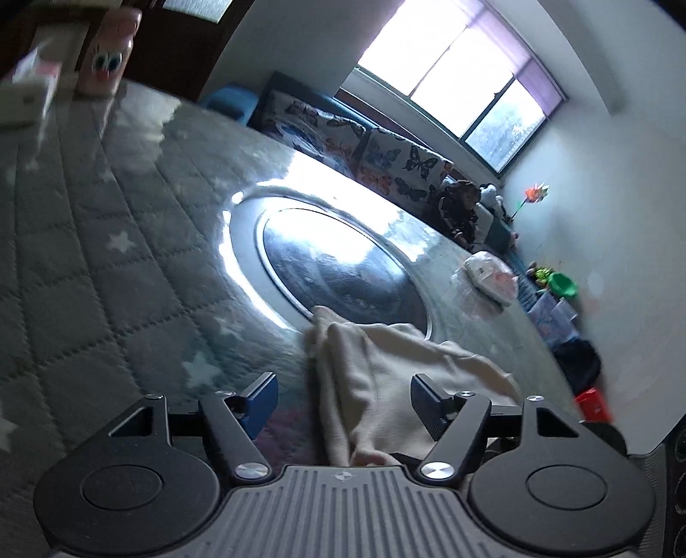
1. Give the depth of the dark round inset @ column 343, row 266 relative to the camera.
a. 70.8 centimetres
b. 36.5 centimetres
b
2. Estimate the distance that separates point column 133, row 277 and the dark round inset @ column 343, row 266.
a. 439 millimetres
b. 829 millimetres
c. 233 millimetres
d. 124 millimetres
c
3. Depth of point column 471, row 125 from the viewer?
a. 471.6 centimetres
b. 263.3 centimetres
b
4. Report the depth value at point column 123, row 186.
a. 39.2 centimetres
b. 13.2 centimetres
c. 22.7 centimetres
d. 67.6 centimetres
c
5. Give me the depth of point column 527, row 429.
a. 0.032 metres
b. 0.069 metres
b
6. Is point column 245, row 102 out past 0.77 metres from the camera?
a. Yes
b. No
a
